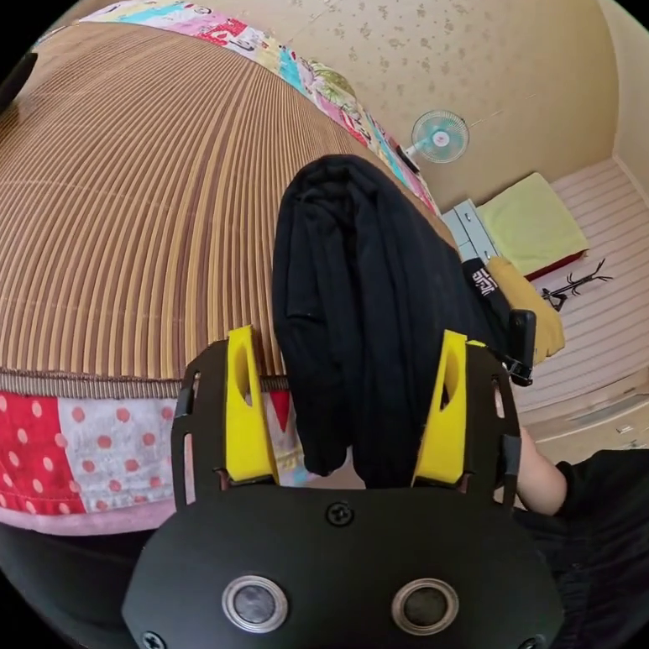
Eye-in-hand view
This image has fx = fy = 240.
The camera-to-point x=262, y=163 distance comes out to 33.1 centimeters.
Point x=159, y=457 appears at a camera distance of 14.0 centimeters.
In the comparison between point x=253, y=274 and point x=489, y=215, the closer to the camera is point x=253, y=274.
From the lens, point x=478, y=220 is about 209.1 centimeters away.
